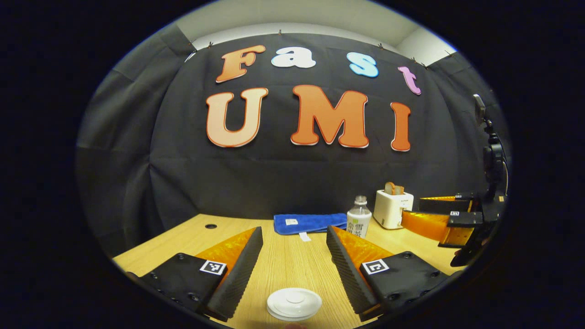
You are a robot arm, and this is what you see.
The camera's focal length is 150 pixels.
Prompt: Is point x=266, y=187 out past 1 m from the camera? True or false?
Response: False

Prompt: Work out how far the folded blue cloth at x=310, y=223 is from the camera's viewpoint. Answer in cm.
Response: 57.8 cm

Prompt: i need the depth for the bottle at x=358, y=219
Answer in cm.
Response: 29.3 cm

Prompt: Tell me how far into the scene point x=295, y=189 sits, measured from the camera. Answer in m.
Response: 0.649 m

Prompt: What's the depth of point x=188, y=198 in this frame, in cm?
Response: 59.4 cm

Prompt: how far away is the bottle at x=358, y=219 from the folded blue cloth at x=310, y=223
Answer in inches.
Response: 12.8 in

